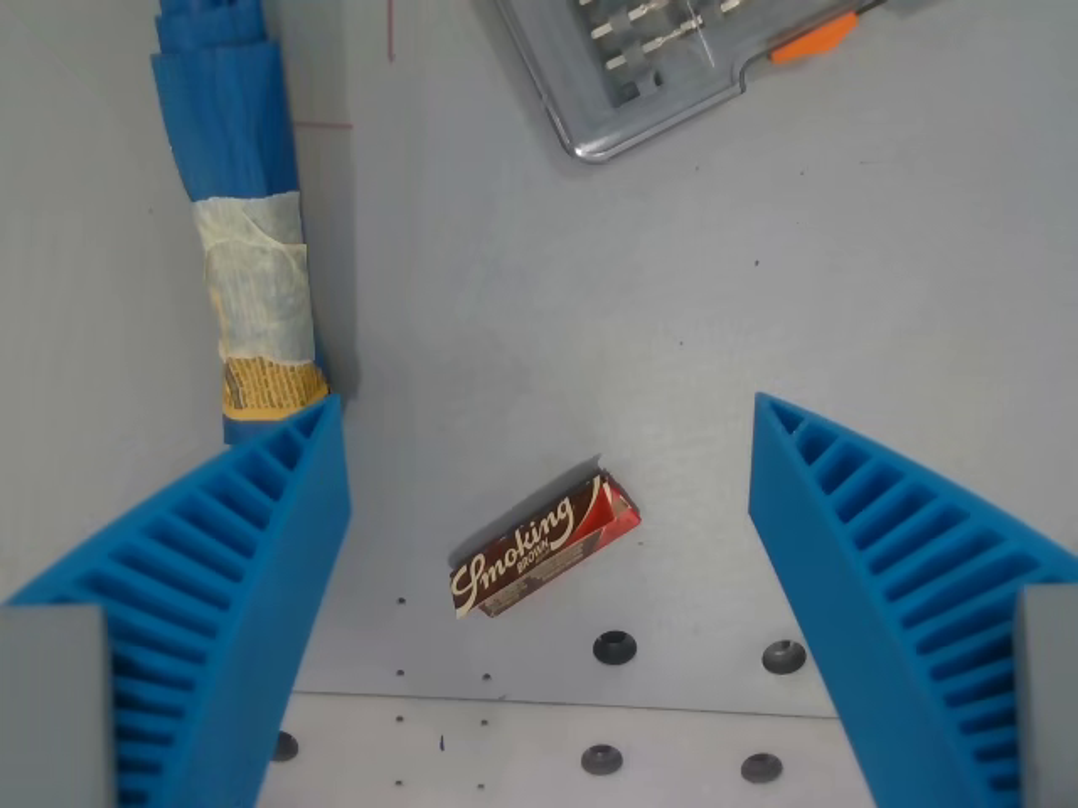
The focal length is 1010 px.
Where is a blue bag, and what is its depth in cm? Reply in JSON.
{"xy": [223, 118], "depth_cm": 29.6}
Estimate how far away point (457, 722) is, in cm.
43.7
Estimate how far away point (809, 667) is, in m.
0.428
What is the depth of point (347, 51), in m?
0.321
